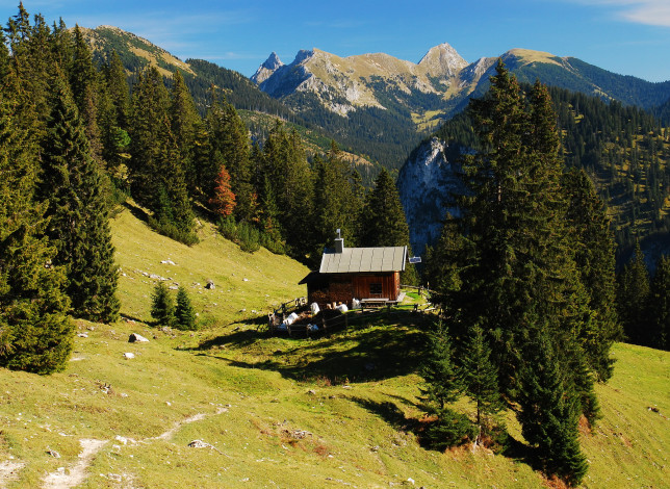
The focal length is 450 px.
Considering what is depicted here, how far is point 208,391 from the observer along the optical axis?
905 inches

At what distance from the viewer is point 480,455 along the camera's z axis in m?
21.3

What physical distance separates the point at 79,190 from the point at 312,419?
78.0 feet

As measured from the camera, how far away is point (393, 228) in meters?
67.8

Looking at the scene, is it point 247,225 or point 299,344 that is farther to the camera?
point 247,225

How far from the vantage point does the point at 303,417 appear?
21.0 m

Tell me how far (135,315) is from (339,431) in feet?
78.8

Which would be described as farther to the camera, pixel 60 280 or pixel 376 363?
pixel 376 363

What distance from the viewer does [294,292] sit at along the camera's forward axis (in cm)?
5616

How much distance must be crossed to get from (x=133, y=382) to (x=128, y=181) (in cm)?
5267

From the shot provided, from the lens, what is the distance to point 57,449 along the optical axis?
12.3 meters

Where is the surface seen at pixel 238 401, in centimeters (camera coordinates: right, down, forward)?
(-486, 791, 2267)

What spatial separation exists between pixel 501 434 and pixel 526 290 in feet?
26.0

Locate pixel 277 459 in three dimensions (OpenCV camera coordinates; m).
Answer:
(-2.13, 7.94, 16.59)

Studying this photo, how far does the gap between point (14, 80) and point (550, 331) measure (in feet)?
196

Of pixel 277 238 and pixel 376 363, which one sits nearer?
pixel 376 363

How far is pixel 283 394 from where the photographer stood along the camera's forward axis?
80.5 feet

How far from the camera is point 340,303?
1606 inches

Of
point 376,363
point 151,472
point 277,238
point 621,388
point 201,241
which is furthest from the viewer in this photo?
point 277,238

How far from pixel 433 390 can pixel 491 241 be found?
9726mm

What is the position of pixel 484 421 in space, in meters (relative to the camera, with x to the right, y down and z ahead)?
(7.45, 8.85, 22.39)

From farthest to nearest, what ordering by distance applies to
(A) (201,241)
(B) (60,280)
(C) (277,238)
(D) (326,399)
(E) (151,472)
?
1. (C) (277,238)
2. (A) (201,241)
3. (D) (326,399)
4. (B) (60,280)
5. (E) (151,472)

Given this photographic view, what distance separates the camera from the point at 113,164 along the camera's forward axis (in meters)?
68.4
